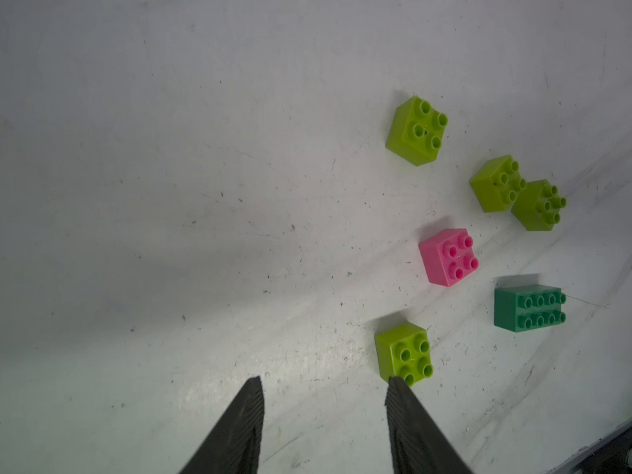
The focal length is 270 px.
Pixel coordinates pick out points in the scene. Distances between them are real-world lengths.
[request] I want to know how far the point at (104, 151) is from the point at (46, 452). No need to be exact.
[reply] 14 cm
[request] Work out how far the point at (606, 408) is from the camera's viewpoint. No need to be exact.
[reply] 32 cm
[request] Tell me the distance between the camera and the point at (388, 451). No need to be exact.
[reply] 20 cm
[request] What's the z-distance of the point at (46, 452) from the camera? No need to be exact.
[reply] 13 cm
[request] The point at (271, 147) and the point at (606, 408): distance? No need to be exact.
[reply] 48 cm
[request] How far is it from the point at (167, 74) over to the point at (461, 326)? No need to be exact.
[reply] 26 cm
